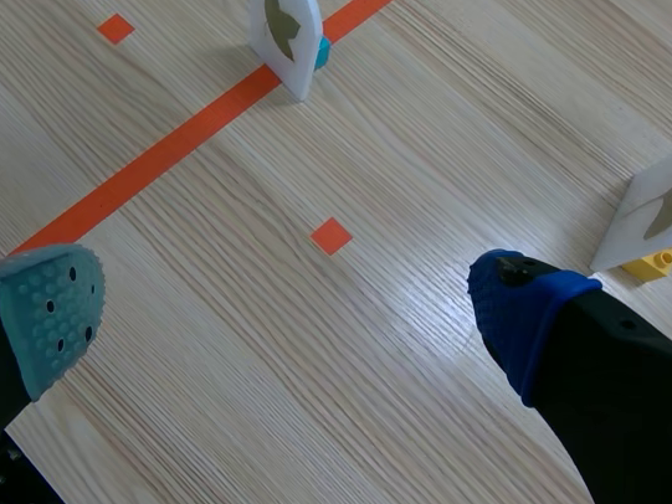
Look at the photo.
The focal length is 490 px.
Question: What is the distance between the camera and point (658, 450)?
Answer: 6.8 cm.

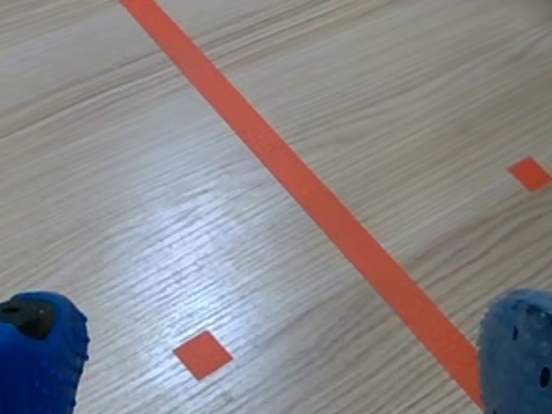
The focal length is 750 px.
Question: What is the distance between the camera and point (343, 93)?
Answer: 45.1 cm.

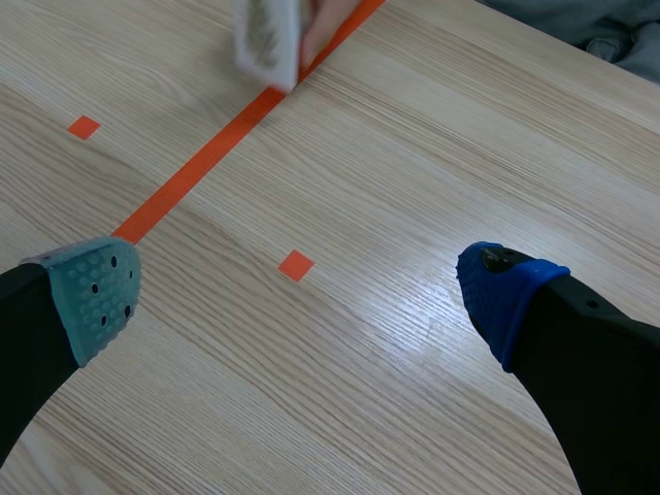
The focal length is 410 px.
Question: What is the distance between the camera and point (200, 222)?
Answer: 31.0 cm.

